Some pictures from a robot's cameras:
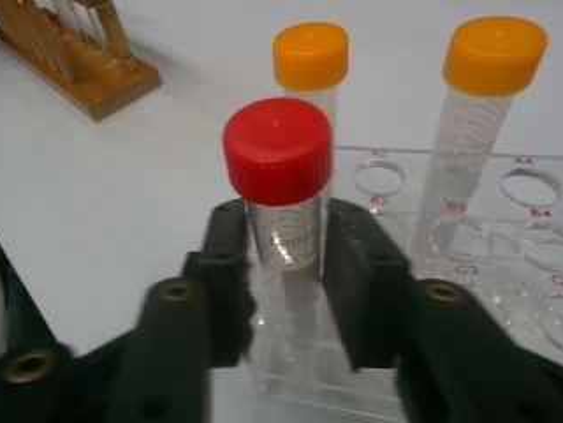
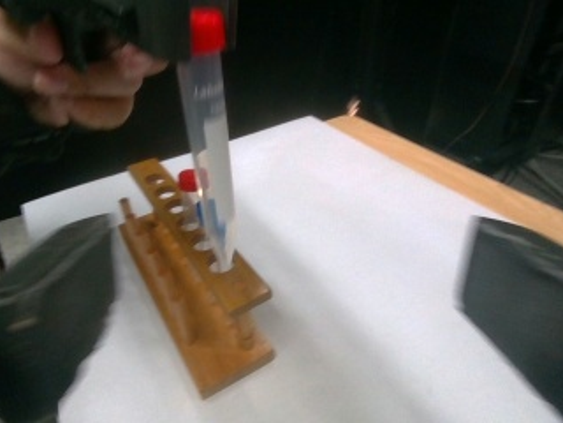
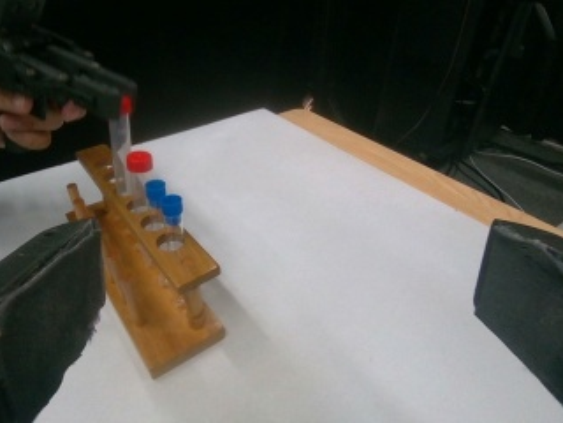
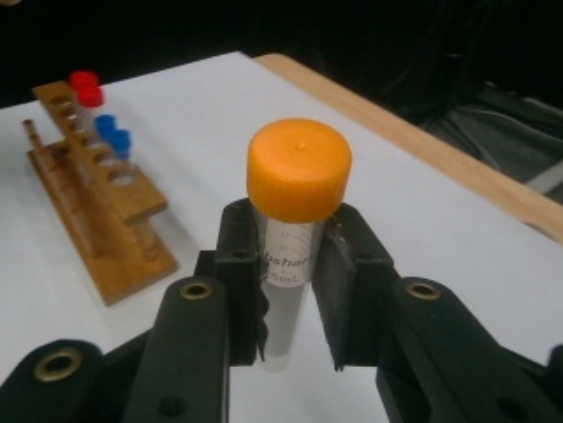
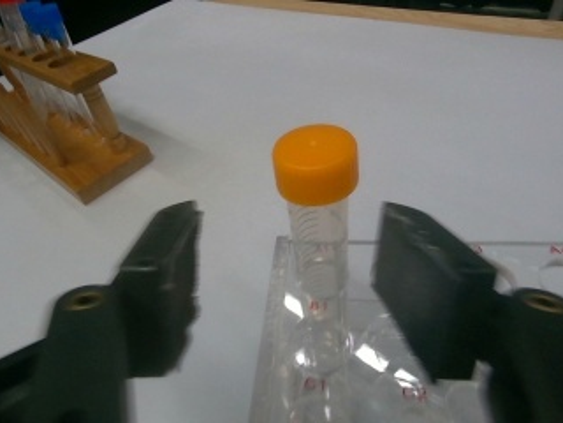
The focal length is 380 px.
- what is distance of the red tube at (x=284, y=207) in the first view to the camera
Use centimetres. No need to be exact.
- 7cm from the camera.
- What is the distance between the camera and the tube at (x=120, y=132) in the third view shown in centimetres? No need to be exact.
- Looks like 31cm.
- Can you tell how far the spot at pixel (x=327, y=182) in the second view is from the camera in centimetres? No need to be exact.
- It's roughly 54cm from the lens.
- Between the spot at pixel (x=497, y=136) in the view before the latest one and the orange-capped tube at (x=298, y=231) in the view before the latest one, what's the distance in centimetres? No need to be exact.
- About 199cm, straight-line.
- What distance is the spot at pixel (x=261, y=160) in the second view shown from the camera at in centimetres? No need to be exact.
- Somewhere near 59cm.
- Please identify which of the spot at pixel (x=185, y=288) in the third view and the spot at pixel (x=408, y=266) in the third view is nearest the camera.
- The spot at pixel (x=185, y=288) in the third view is nearer the lens.
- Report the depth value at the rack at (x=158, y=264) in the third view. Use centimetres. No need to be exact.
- Somewhere near 28cm.
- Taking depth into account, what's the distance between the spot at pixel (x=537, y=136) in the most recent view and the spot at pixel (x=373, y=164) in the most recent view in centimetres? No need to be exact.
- Estimated: 11cm.
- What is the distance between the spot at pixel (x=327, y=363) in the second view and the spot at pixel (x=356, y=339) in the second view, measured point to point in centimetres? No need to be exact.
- Close to 4cm.
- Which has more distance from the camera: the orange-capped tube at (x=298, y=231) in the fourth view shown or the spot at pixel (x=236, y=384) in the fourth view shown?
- The more distant is the spot at pixel (x=236, y=384) in the fourth view shown.
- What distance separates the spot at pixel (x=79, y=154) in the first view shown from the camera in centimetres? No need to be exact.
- 27cm.
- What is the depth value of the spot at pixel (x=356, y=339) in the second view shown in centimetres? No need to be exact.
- It's about 34cm away.
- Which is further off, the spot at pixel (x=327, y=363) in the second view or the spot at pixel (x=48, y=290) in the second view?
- The spot at pixel (x=327, y=363) in the second view is deeper.
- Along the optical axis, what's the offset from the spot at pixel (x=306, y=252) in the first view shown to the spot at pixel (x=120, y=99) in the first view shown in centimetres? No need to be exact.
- The spot at pixel (x=120, y=99) in the first view shown is 21cm farther back.
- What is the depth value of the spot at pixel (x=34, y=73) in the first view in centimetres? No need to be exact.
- The depth is 35cm.
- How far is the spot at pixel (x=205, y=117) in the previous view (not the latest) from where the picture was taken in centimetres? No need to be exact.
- The spot at pixel (x=205, y=117) in the previous view (not the latest) sits about 53cm away.
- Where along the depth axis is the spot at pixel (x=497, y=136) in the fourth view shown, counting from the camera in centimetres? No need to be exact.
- Close to 179cm.
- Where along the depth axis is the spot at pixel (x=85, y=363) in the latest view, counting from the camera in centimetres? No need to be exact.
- About 5cm from the camera.
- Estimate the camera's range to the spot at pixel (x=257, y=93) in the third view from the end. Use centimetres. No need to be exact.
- I'd estimate 160cm.
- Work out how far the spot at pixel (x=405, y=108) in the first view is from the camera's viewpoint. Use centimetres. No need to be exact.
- It's 28cm away.
